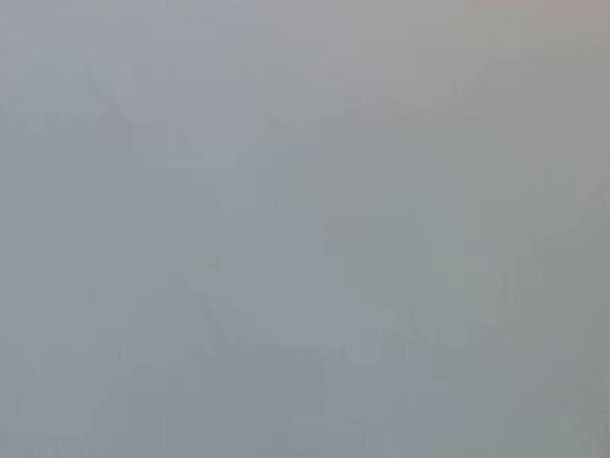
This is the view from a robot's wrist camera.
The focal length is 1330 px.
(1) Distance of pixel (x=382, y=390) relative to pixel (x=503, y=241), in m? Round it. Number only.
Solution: 0.11
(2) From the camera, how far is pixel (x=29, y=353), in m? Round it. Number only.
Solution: 0.71
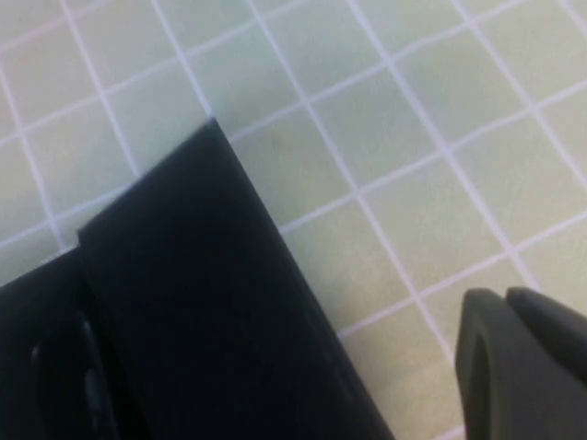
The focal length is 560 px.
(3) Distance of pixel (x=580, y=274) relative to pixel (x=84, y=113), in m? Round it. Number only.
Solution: 0.25
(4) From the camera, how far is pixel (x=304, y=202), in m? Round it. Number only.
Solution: 0.26
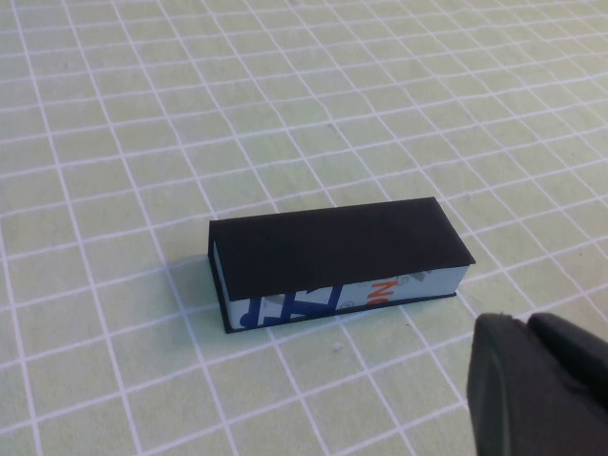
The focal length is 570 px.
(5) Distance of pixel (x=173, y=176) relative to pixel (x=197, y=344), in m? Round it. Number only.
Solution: 0.16
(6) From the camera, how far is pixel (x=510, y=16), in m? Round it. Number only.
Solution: 0.74
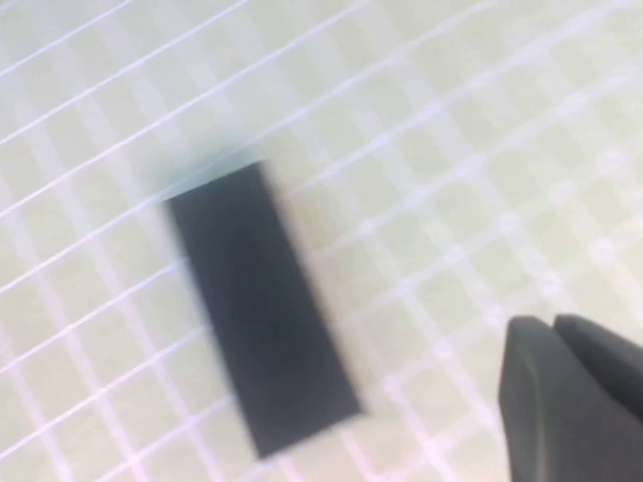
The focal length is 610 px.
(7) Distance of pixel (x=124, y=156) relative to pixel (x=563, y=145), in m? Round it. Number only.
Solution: 0.32
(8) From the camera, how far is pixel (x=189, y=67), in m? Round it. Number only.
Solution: 0.47
